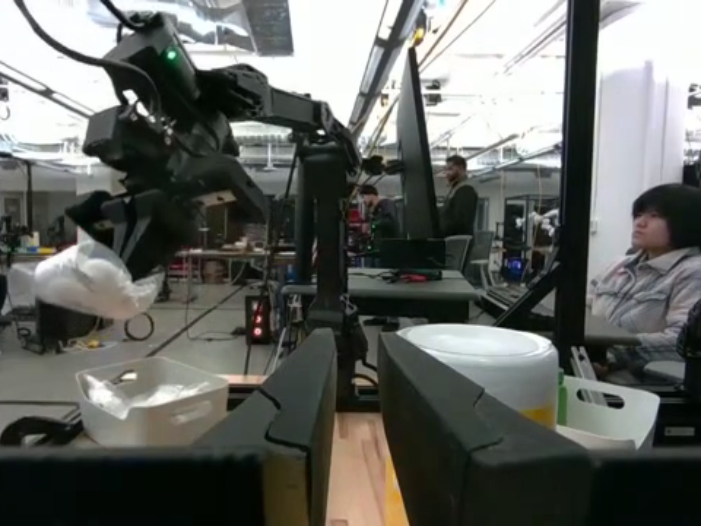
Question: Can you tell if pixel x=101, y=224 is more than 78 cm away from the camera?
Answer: No.

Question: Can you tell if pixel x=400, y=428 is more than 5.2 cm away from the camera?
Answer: Yes.

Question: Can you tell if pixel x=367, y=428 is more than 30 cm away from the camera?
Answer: Yes.

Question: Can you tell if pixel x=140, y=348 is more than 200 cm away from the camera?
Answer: Yes.

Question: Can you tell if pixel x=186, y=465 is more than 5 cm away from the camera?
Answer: No.

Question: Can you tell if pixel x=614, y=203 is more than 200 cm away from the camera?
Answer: Yes.

